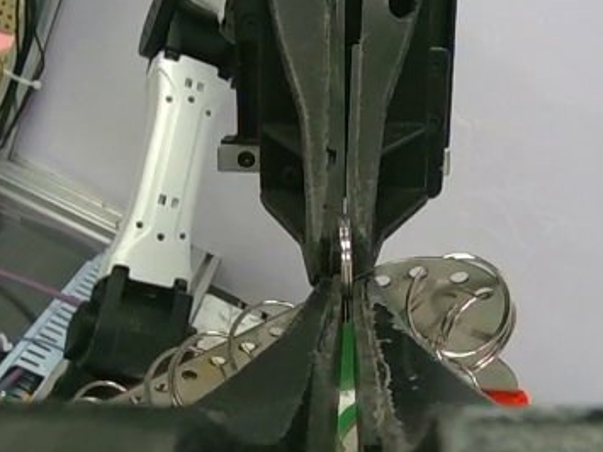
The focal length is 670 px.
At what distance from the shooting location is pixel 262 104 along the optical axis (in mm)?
208

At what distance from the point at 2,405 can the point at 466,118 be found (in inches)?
29.18

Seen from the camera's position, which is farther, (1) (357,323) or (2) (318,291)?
(2) (318,291)

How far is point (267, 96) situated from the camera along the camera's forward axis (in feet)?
0.68

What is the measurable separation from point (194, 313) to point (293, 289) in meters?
0.16

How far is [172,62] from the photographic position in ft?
1.82

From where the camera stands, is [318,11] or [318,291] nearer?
[318,291]

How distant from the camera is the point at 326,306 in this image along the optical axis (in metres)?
0.12

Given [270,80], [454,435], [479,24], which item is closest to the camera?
[454,435]

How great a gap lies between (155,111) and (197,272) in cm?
30.8

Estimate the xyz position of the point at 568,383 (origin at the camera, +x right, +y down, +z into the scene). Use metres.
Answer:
(0.359, 0.212, 0.874)

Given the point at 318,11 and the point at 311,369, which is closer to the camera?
the point at 311,369

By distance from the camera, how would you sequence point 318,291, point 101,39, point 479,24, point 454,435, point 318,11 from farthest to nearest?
point 101,39
point 479,24
point 318,11
point 318,291
point 454,435

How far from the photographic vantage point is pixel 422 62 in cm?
20.3

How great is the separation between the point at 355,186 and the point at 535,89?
0.63 metres

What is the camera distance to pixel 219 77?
57.3cm

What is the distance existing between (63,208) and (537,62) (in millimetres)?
567

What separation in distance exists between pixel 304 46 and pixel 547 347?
77.8cm

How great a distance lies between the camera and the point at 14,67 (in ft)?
2.50

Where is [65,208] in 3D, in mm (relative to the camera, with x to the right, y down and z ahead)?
(-276, -21, 803)

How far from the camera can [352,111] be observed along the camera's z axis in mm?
168

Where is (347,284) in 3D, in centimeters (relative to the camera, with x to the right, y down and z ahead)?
(1.0, 1.2, 14.3)

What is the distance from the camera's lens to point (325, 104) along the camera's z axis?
167mm
